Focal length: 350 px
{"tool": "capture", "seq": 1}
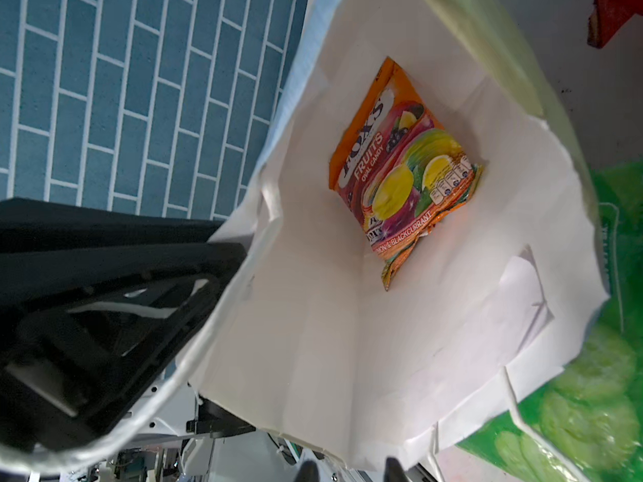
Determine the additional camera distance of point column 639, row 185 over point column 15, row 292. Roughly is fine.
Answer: 8 cm
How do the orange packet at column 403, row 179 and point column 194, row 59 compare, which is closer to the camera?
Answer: the orange packet at column 403, row 179
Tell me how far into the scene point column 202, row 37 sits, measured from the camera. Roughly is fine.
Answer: 64 cm
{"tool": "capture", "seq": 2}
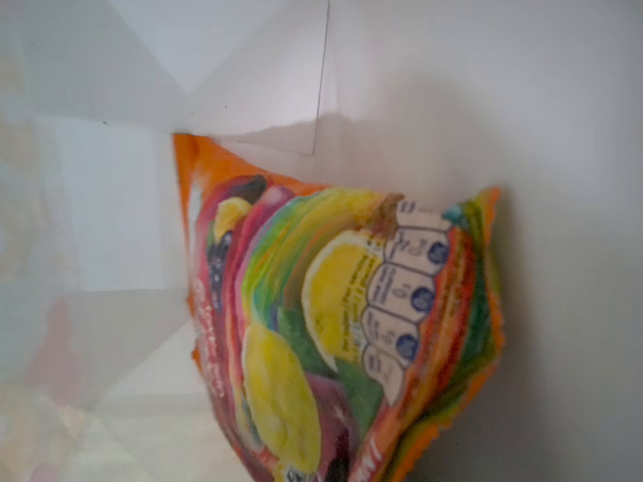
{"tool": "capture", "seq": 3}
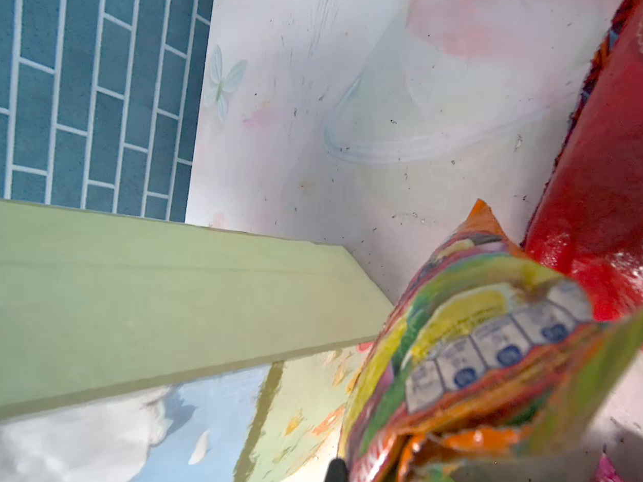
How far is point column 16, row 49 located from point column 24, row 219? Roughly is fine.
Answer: 45 cm
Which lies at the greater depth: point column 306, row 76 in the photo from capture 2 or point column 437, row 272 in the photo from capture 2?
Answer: point column 306, row 76 in the photo from capture 2
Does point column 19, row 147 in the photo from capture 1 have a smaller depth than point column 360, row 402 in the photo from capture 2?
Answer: no
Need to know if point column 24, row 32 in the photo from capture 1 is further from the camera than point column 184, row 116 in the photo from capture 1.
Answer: no
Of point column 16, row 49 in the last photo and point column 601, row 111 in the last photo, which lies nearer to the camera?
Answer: point column 601, row 111 in the last photo
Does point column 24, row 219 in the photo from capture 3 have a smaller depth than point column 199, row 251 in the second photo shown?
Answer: no
